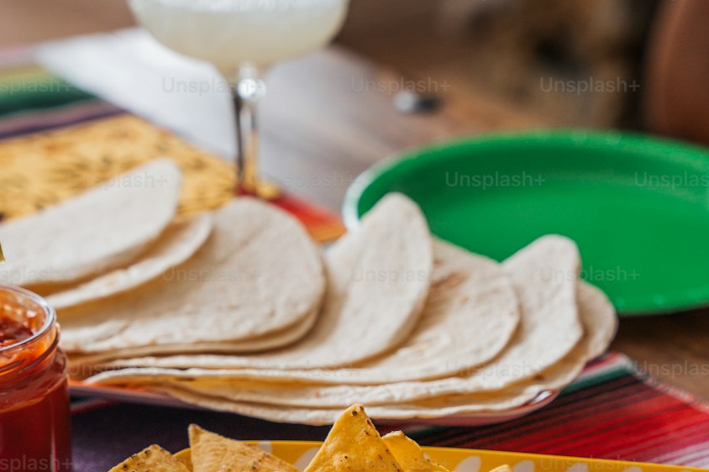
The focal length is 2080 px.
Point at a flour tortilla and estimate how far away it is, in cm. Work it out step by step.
Location: (405, 406)
Edges: (91, 380), (605, 350)
Size in the image = √((605 - 91)² + (380 - 350)²) = 515 px
Physical size ≈ 20.0 cm
Distance = focal length × physical size / size in the image = 2080 × 20.0 / 515 = 80.8 cm
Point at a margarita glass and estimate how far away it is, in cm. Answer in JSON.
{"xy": [240, 10], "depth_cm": 99.9}
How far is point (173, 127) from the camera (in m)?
1.155
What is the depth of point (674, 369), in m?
0.889
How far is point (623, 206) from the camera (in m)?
1.047
